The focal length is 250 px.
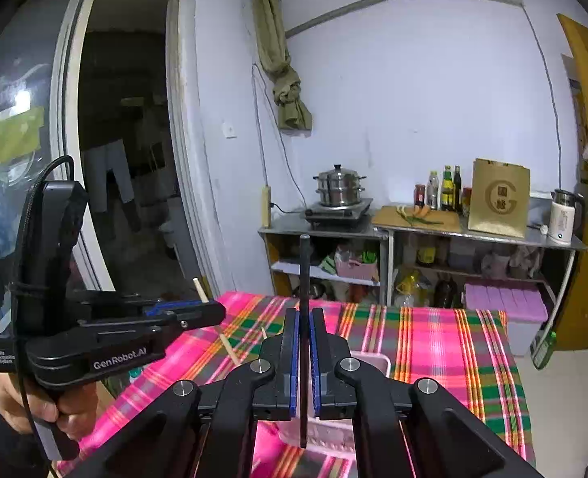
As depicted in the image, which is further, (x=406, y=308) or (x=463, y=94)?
(x=463, y=94)

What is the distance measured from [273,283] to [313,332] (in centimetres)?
154.6

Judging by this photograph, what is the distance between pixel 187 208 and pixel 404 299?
1327 mm

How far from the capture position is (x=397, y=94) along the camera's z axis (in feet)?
3.992

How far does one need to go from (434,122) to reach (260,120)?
3.370ft

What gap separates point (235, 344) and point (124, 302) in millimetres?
424

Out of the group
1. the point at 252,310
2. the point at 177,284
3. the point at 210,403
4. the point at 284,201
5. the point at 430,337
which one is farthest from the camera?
the point at 177,284

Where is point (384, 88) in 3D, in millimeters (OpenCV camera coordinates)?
(535, -927, 1242)

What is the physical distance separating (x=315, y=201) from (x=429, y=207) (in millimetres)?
806

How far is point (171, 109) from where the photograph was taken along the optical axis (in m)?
1.092

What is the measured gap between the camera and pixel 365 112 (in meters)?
1.362

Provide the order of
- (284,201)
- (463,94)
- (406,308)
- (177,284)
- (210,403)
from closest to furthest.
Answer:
1. (210,403)
2. (406,308)
3. (463,94)
4. (284,201)
5. (177,284)

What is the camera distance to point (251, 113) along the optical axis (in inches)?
51.44

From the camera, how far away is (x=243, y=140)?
1.288 meters

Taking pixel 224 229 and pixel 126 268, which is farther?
pixel 126 268

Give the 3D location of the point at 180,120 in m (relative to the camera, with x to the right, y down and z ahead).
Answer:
(-0.577, -0.603, 1.066)

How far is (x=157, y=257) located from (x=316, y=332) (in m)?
3.085

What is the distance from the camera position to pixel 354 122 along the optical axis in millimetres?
1422

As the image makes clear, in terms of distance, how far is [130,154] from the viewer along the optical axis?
2217 millimetres

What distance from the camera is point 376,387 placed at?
0.217 ft

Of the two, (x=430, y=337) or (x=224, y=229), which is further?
(x=224, y=229)

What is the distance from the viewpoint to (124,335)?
0.101 metres

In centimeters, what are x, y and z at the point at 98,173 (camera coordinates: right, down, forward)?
(-201.4, -70.7, 191.7)
